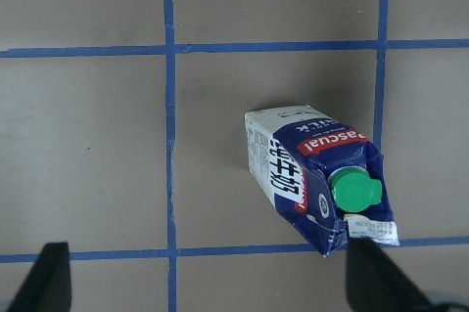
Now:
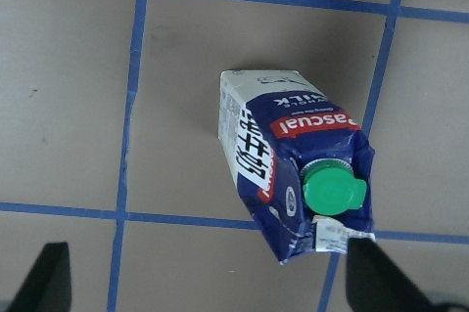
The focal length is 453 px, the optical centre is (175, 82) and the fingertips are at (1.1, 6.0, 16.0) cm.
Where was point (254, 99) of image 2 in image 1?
[279, 129]
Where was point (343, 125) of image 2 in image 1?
[355, 139]
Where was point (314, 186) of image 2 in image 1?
[340, 189]
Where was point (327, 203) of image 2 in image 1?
[353, 202]
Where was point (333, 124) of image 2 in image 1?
[347, 139]
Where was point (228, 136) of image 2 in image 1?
[260, 165]
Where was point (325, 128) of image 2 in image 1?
[341, 143]
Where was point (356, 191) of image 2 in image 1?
[374, 189]
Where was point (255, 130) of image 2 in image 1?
[283, 155]
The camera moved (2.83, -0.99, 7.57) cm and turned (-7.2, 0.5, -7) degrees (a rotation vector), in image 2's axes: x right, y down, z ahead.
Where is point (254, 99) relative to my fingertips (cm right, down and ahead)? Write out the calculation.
Match in image 1: (279, 129)
Lens distortion: small
With the camera's turn undone = (279, 129) rotated by (7.2, -0.5, 7) degrees = (271, 84)
Shift in x = 271 - 254 = 17 px
Pixels from centre = 271 - 175 = 96 px
Depth = (focal length · move right - pixels from centre · move ahead) / shift = (453 · 2.83 - 96 · 7.57) / 17 = (1281.99 - 726.72) / 17 = 555.27 / 17 = 32.7 cm
Right of the camera = (x - centre x) · depth / focal length = (254 - 175) · 32.7 / 453 = 5.7 cm
Down from the camera = (y - centre y) · depth / focal length = (99 - 82) · 32.7 / 453 = 1.2 cm
Offset = (right, down, depth) - fingertips = (5.7, 1.2, 32.7) - (1.1, 6.0, 16.0) = (4.6, -4.8, 16.7) cm
Would the fingertips close on that exact spot? no
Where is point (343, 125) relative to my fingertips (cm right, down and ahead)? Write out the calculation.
Match in image 1: (355, 139)
Lens distortion: small
With the camera's turn undone = (355, 139) rotated by (7.2, -0.5, 7) degrees = (344, 103)
Shift in y = 103 - 125 = -22 px
Pixels from centre = 103 - 82 = 21 px
Depth = (focal length · move down - pixels from centre · move ahead) / shift = (453 · (-0.99) - 21 · 7.57) / (-22) = (-448.47 - 158.97) / (-22) = -607.44 / (-22) = 27.6 cm
Right of the camera = (x - centre x) · depth / focal length = (343 - 175) · 27.6 / 453 = 10.2 cm
Down from the camera = (y - centre y) · depth / focal length = (125 - 82) · 27.6 / 453 = 2.6 cm
Offset = (right, down, depth) - fingertips = (10.2, 2.6, 27.6) - (1.1, 6.0, 16.0) = (9.1, -3.4, 11.6) cm
Would the fingertips close on that exact spot? no
